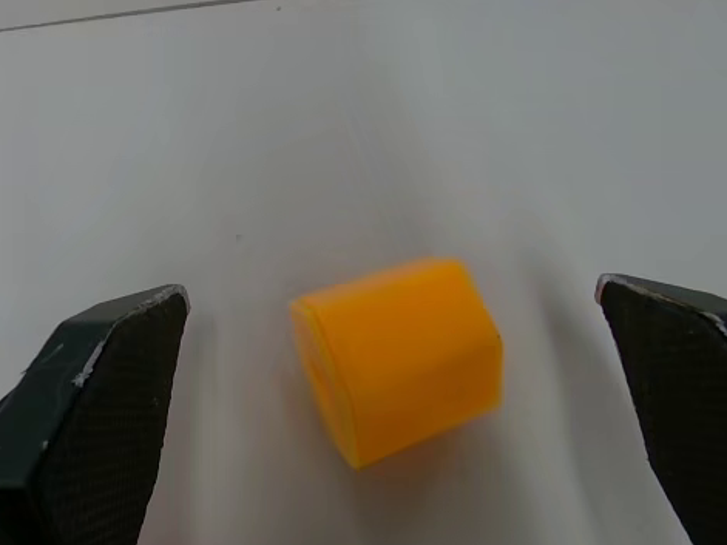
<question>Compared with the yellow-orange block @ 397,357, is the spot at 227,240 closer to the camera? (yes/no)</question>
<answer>No</answer>
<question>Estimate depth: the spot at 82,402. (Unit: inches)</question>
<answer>2.5in</answer>
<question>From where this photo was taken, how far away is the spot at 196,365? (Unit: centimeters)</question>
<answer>12.2cm</answer>
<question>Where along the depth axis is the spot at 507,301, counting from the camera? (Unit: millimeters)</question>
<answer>134mm</answer>
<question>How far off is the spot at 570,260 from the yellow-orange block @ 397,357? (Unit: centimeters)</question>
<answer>6.3cm</answer>
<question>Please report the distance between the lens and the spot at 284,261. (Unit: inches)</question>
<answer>5.3in</answer>
